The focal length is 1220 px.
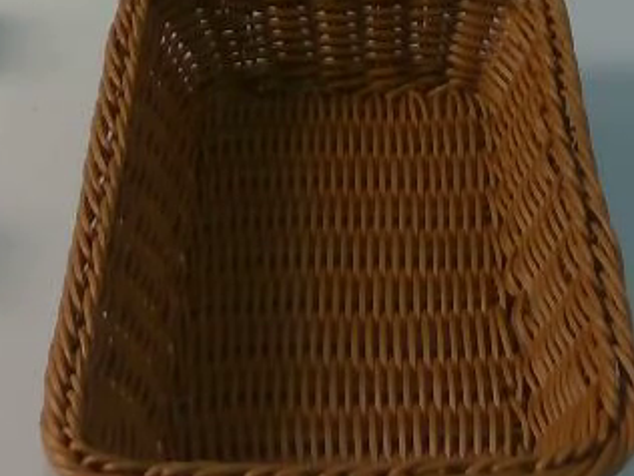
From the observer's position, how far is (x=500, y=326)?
50.2 cm

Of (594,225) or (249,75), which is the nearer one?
(594,225)

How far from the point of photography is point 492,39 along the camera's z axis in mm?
589

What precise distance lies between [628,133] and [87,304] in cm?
29.0

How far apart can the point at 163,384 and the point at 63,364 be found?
0.068 meters

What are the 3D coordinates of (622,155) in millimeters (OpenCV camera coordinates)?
(145, -39, 581)

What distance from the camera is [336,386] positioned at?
48.4 centimetres

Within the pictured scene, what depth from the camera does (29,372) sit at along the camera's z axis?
1.640 feet

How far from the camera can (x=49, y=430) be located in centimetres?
39.9

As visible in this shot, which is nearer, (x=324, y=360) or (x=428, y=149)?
(x=324, y=360)

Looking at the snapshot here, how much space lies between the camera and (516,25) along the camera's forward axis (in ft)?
1.881

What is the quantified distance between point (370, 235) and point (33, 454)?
0.568ft

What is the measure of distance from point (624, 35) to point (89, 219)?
1.058 ft

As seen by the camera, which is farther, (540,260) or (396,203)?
(396,203)

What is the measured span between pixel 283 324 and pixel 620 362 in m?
0.152

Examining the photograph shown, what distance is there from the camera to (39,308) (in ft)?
1.720

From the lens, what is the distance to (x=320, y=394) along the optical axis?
481 mm

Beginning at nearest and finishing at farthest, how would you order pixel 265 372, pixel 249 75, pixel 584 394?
pixel 584 394, pixel 265 372, pixel 249 75

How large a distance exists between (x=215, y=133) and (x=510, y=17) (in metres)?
0.150

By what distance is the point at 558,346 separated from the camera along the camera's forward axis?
0.455 meters

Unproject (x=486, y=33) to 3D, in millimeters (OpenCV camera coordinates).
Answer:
(81, -97, 590)

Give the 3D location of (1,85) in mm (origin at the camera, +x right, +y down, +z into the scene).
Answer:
(-159, -76, 633)

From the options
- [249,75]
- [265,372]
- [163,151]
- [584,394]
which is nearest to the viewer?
[584,394]
